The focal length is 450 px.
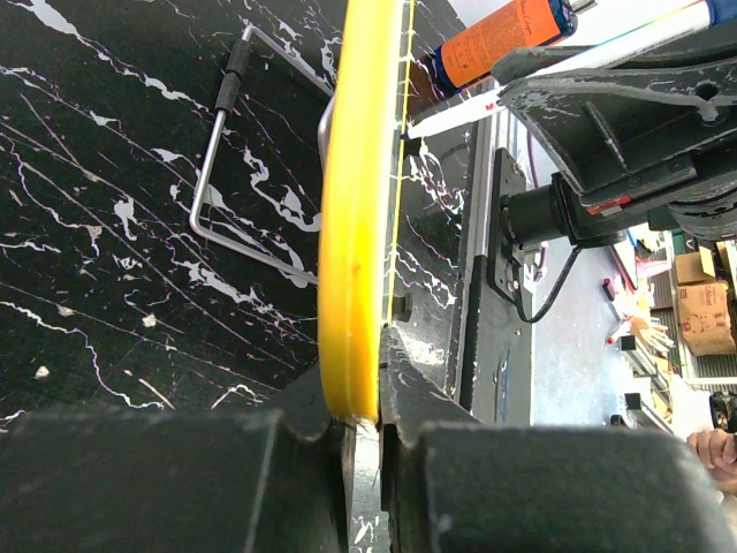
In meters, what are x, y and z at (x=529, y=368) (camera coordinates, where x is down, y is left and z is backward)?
(0.101, -0.185, -0.520)

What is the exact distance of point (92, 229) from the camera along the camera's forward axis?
8.26 inches

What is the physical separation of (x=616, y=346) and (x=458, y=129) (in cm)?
53.7

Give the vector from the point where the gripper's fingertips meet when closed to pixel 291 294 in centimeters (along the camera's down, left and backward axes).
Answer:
(-1.1, 4.9, -14.1)

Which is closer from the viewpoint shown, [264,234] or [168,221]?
[168,221]

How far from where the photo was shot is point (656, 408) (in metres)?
0.928

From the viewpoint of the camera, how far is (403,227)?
1.291ft

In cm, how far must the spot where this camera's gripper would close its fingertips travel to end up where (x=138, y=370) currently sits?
12.9

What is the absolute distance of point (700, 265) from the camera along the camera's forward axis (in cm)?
287.7

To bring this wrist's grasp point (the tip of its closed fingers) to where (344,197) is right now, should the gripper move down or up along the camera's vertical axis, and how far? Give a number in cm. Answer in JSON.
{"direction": "up", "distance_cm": 3.1}

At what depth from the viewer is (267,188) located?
29.1 centimetres

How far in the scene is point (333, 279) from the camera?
63 mm

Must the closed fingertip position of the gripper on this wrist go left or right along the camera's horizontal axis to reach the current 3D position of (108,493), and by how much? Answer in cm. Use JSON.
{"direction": "left", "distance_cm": 1.6}

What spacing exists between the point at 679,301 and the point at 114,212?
3.442 meters

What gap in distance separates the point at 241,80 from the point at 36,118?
123 millimetres

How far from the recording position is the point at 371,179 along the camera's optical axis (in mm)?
63

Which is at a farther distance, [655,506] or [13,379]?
[13,379]

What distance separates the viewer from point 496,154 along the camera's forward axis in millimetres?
560

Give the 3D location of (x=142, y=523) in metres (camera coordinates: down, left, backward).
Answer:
(0.017, 0.016, -0.030)

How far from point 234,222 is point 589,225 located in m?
0.358

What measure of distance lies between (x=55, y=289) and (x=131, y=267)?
34mm

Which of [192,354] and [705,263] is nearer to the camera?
[192,354]

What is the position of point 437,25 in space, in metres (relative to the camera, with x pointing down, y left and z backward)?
(-0.294, -0.077, -0.515)

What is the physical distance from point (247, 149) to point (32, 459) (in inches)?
10.80

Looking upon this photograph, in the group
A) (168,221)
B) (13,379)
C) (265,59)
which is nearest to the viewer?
(13,379)

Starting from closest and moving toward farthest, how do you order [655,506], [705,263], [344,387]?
[655,506]
[344,387]
[705,263]

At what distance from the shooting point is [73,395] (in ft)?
0.631
